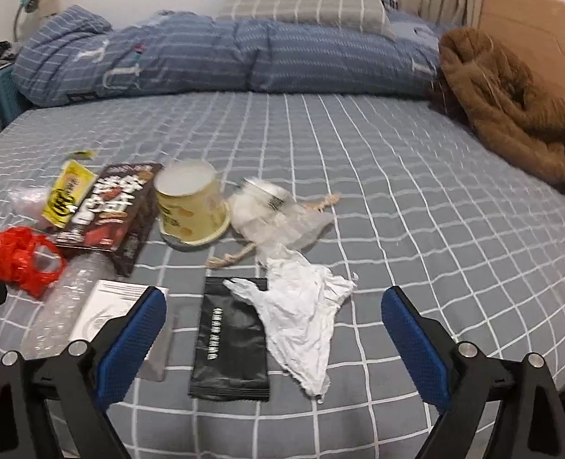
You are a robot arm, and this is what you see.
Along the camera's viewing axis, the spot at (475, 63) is 0.537 m out.
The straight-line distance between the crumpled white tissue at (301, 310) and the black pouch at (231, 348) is 0.065 m.
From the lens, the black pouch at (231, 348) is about 0.206 m away.
